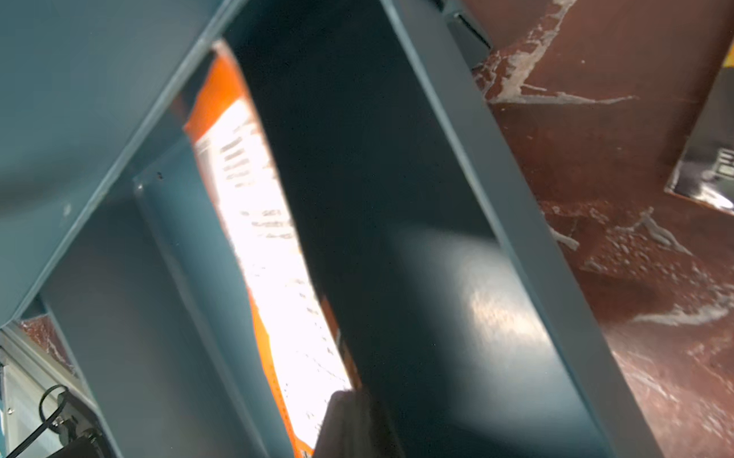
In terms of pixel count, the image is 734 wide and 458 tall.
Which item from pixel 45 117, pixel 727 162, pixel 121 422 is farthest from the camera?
pixel 121 422

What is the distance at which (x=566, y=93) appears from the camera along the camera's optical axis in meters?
0.18

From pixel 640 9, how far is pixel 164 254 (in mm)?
251

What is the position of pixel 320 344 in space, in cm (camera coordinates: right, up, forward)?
(-1.3, -2.9, 10.8)

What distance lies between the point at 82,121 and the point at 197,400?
15.9cm

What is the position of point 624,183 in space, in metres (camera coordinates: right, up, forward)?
(0.114, 0.020, 0.174)

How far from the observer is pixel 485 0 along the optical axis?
0.18m

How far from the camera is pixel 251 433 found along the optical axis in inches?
8.36

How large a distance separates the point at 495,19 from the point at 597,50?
1.89 inches

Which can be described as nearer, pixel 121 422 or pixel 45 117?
pixel 45 117

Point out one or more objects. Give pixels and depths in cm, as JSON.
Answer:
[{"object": "seed bag", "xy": [266, 220], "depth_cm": 10.8}]

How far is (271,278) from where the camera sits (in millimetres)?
115

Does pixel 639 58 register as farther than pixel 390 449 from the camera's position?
Yes

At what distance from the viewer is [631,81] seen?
6.49 inches

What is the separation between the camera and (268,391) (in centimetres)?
20.4

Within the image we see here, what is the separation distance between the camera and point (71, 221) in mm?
107

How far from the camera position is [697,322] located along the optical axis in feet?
0.57

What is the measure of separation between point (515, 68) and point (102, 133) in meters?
0.17
